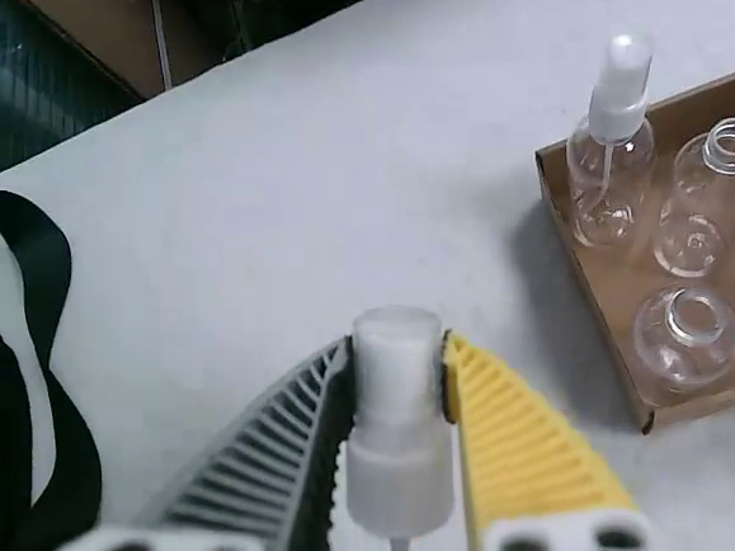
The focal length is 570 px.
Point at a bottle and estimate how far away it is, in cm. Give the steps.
Position in the image: (611, 145)
Edge pixels: (568, 140), (653, 140)
Size in pixels = 653 − 568 = 85 px
Physical size ≈ 3.8 cm
Distance from the camera = focal length × physical size / size in pixels = 570 × 3.8 / 85 = 25.5 cm
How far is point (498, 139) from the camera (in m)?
0.393
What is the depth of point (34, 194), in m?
0.479
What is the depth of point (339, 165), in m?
0.417
